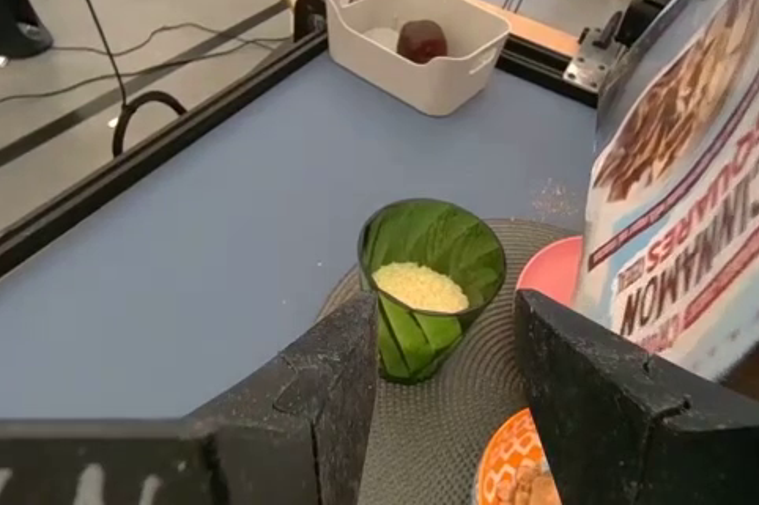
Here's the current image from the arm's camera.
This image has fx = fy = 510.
**Question:** whats the distance gripper tips -> the cup
No need to be exact.
**Answer:** 25 cm

